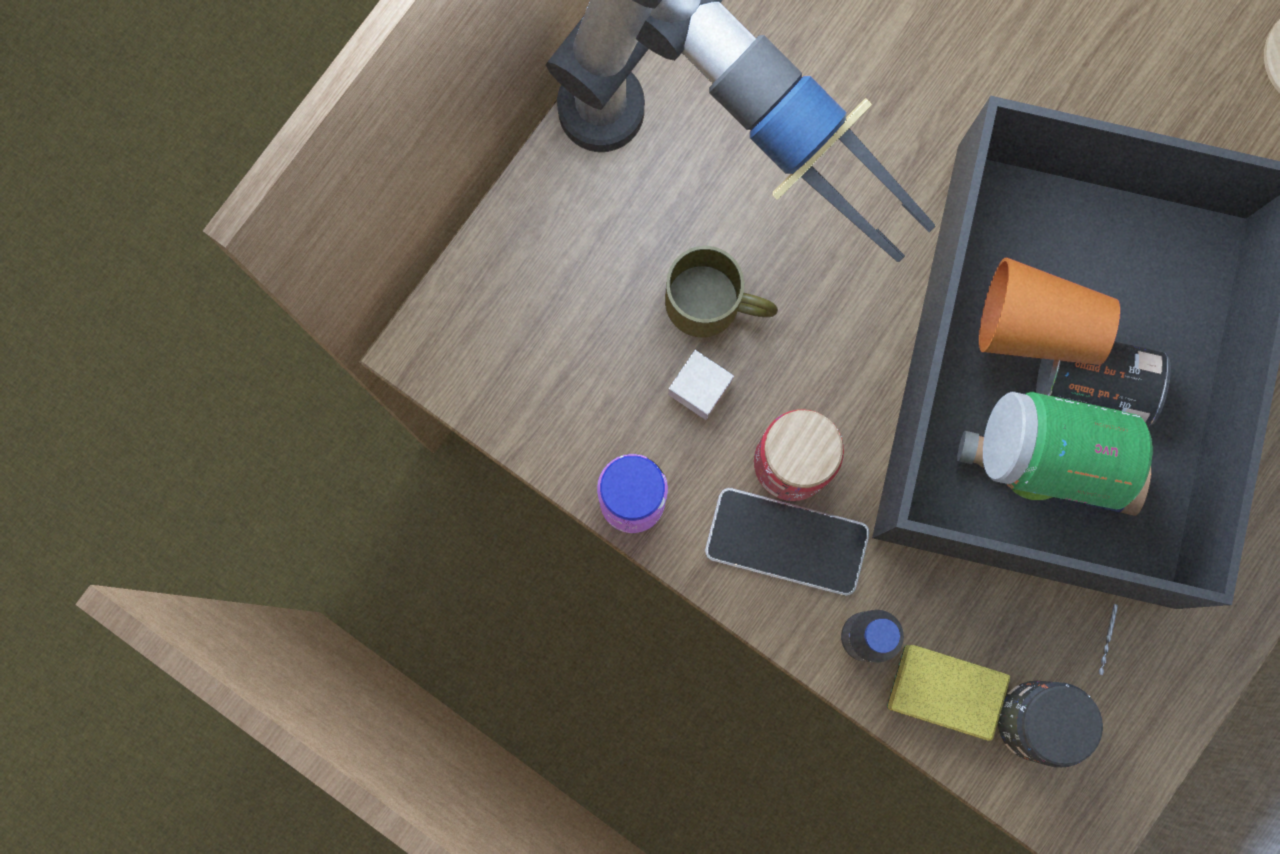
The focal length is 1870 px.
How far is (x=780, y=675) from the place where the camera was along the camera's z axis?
2657mm

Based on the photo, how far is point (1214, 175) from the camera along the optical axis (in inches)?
68.46

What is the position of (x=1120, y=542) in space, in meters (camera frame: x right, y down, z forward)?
(0.464, 0.112, 1.809)

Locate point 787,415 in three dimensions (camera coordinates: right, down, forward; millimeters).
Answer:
(134, -10, 1696)

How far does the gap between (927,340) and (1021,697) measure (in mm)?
339

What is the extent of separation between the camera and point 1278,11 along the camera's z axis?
1.88 metres

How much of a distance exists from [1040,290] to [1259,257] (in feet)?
0.79

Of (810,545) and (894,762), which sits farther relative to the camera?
(894,762)

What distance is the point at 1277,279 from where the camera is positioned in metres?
1.70

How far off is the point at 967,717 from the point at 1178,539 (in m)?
0.28

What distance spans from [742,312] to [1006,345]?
261mm

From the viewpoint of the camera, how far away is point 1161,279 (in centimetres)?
183.9

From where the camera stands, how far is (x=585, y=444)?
1821 millimetres

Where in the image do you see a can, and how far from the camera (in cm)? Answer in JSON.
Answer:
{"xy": [1112, 381], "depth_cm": 175.3}

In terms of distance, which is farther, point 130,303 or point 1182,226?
point 130,303

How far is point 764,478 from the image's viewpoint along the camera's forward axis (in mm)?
1758

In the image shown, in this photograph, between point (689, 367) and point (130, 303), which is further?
point (130, 303)

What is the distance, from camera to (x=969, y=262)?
1841 millimetres
